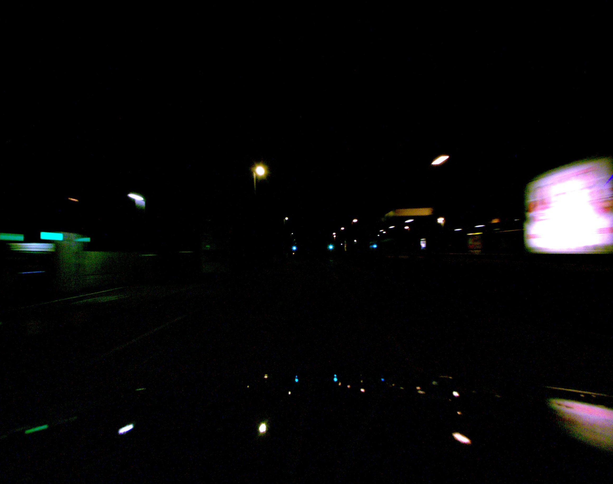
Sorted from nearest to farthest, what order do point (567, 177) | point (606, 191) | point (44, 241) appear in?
point (606, 191)
point (567, 177)
point (44, 241)

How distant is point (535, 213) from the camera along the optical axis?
490 cm

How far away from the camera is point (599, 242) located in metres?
3.83

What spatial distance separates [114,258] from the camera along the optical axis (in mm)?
11653

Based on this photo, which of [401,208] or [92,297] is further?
[401,208]

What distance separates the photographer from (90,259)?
1089cm

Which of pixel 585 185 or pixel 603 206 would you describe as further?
pixel 585 185

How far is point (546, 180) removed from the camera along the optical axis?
4713 millimetres

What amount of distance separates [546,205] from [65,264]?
14.0 m

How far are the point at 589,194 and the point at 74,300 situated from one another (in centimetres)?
1396

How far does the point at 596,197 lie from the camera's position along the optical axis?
12.8 feet

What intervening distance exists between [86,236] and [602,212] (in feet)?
105

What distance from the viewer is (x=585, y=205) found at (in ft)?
13.2

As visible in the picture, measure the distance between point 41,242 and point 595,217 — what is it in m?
14.4

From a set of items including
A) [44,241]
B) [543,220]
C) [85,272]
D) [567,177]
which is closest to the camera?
[567,177]

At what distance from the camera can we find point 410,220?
15.1 meters

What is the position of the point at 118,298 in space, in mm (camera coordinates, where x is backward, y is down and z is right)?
(-8644, 2019, -6586)

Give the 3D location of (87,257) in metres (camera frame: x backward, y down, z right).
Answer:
(-10.77, 0.70, -9.45)

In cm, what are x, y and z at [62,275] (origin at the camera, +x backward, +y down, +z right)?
(-863, 119, -844)

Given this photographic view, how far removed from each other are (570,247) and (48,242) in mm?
14101

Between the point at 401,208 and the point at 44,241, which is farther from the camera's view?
the point at 401,208

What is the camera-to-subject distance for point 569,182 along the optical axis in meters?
4.27

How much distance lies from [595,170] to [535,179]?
3.39ft
